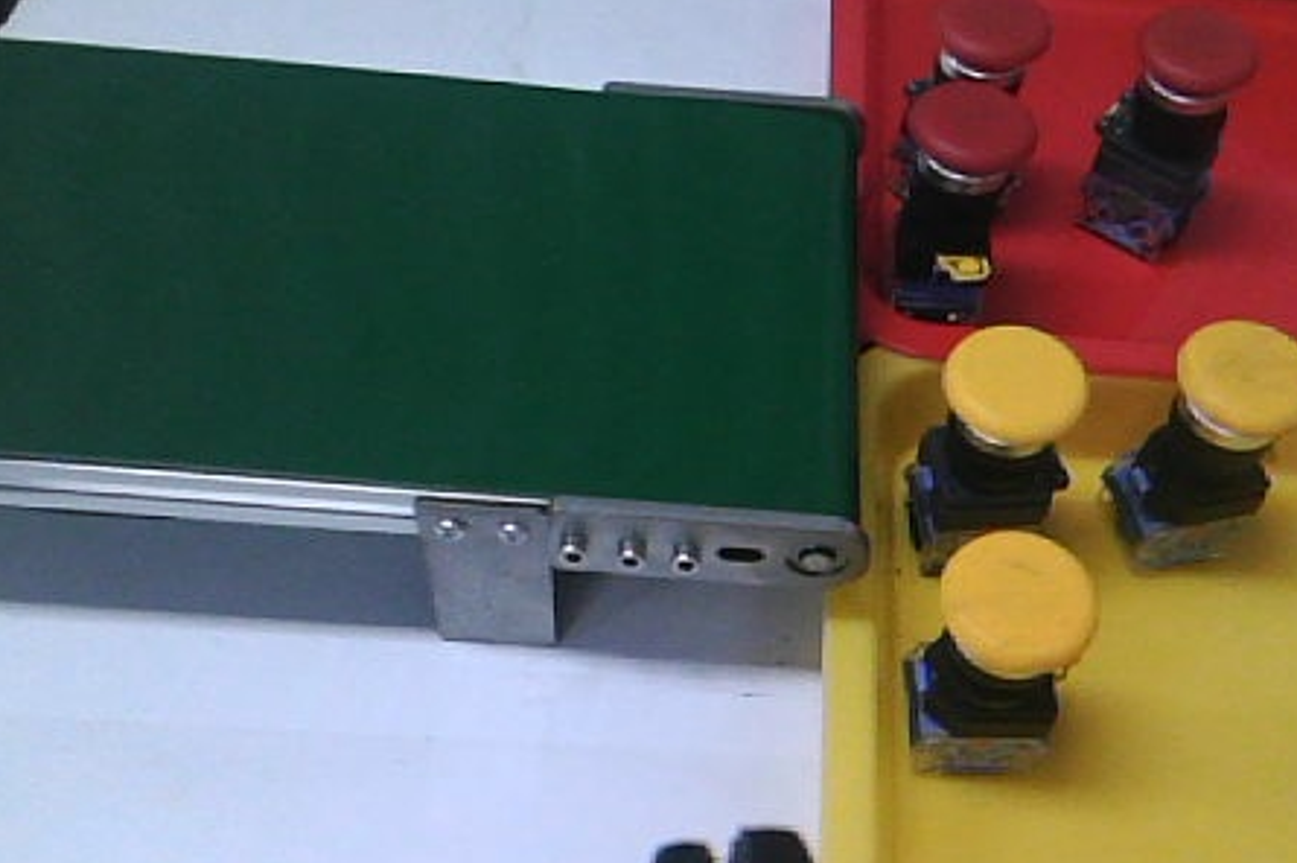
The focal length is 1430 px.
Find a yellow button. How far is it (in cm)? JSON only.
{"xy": [1015, 593], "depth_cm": 33.8}
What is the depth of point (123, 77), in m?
0.421
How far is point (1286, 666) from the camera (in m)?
0.417
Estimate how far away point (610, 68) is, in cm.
54.7
